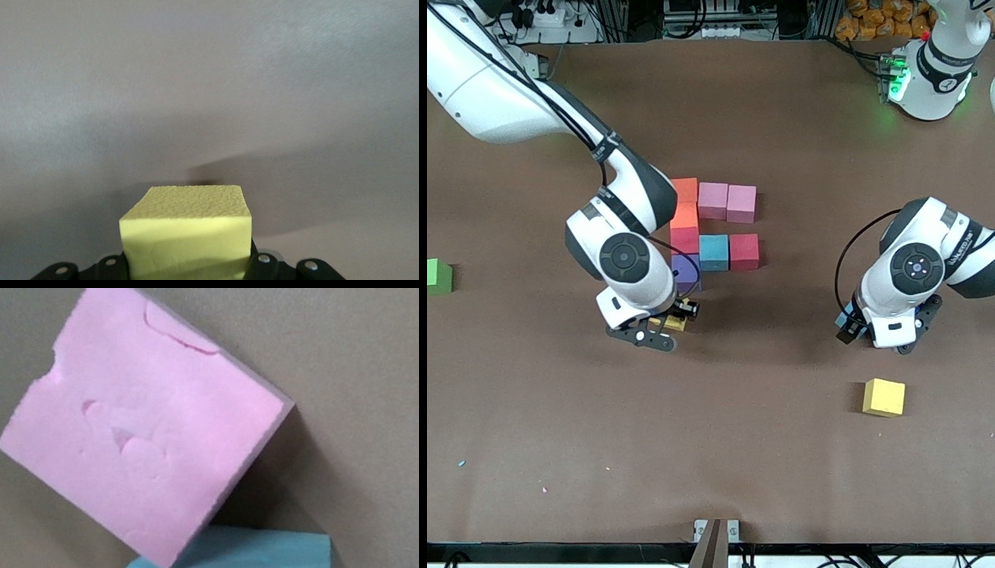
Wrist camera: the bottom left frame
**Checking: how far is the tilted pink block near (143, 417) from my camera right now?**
13.7 cm

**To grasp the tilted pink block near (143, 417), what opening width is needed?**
6.1 cm

